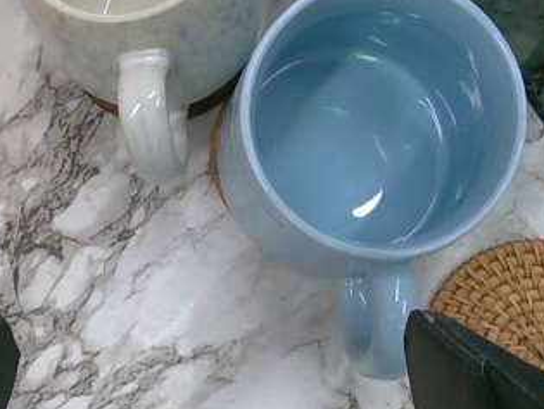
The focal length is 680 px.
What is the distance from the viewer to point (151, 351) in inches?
11.59

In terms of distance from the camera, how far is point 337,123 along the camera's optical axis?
29.5 centimetres

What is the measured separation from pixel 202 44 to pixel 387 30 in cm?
6.9

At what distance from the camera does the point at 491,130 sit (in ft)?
0.770

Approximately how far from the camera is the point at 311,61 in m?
0.289

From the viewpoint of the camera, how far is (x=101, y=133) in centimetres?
31.2

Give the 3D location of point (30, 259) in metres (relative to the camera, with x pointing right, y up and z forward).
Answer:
(-0.111, -0.025, 0.303)

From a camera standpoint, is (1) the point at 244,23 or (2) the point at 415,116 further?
(2) the point at 415,116

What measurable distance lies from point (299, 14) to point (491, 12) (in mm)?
72

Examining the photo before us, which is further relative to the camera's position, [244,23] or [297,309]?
[297,309]

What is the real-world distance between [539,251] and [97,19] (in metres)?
0.201

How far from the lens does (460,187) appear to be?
0.260m

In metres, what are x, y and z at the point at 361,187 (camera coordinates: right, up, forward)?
(0.038, 0.007, 0.294)

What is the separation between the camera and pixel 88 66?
24.3 cm

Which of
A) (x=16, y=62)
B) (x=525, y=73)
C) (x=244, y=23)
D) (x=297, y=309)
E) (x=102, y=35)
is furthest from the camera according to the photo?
(x=16, y=62)

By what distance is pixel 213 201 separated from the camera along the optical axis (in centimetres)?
30.5

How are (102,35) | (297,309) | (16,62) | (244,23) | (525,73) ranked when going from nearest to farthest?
1. (102,35)
2. (244,23)
3. (525,73)
4. (297,309)
5. (16,62)

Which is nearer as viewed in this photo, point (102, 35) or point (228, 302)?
point (102, 35)

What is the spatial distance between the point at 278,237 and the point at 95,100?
0.128 meters

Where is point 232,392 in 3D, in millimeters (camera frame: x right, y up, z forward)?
(-17, -82, 290)

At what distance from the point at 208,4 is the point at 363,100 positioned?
0.092 meters

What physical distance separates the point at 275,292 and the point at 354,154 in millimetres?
69

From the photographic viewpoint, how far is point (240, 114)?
0.210 metres
